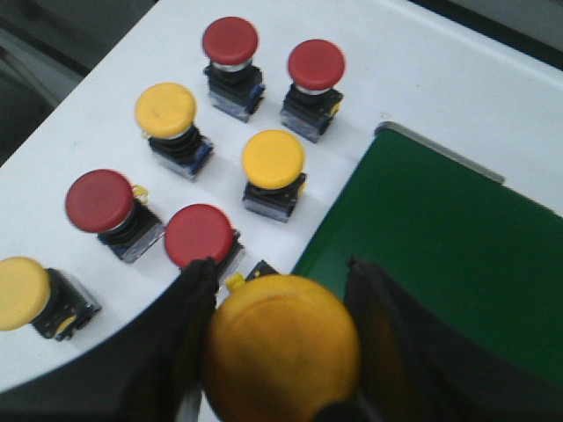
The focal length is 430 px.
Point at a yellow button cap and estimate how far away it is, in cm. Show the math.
Position in the image: (24, 280)
Endpoints: (25, 258), (25, 323)
Size in the image = 323 - 258 = 65 px
Real size ≈ 3.4 cm
Depth = focal length · real size / size in the image = 430 · 3.4 / 65 = 22.5 cm
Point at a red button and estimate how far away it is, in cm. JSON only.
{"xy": [98, 204], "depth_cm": 24.5}
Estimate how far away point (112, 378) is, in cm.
6.5
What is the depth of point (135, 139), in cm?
34.5
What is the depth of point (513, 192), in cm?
25.4
